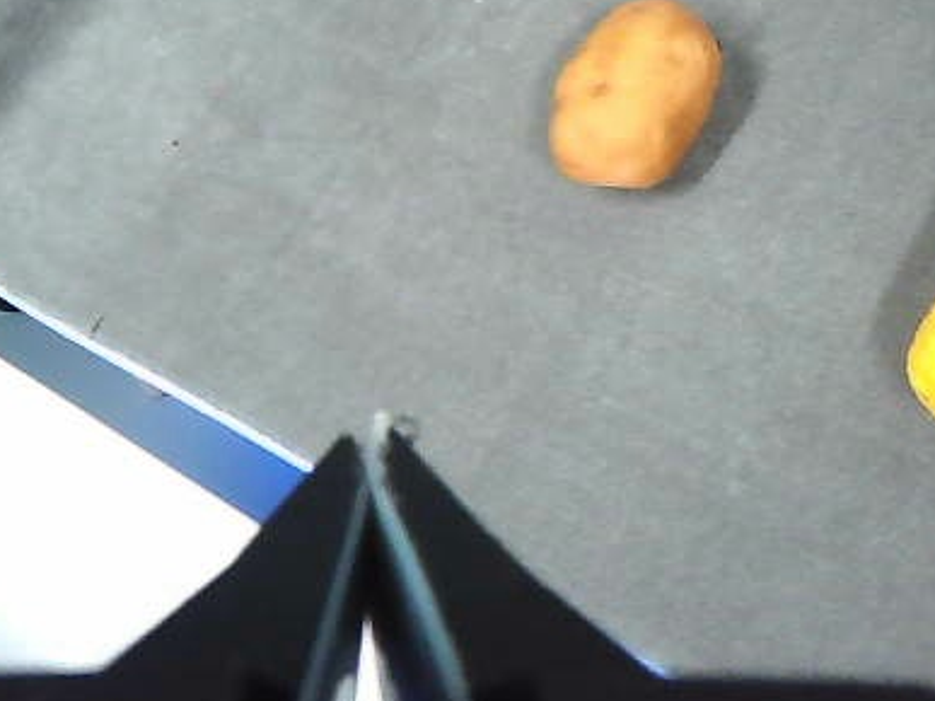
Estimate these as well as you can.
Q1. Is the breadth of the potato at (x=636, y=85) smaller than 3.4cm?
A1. no

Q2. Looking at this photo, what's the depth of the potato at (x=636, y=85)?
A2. The depth is 17.3in.

